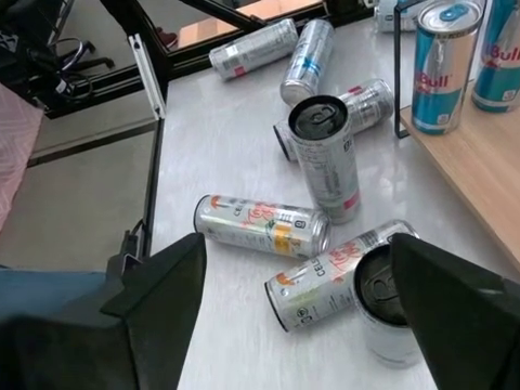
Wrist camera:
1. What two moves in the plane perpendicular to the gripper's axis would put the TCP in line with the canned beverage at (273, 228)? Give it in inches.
You'd move 0.2 in left and 4.4 in down.
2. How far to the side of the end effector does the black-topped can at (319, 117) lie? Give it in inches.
Close to 1.4 in right.
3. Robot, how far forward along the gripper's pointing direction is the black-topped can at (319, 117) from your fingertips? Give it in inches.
Around 9.0 in forward.
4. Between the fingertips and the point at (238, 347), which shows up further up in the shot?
In the shot, the fingertips appear further up.
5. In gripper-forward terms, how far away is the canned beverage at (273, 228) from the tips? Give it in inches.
Estimated 9.9 in.
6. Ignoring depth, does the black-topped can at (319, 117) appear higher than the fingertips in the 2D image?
Yes.
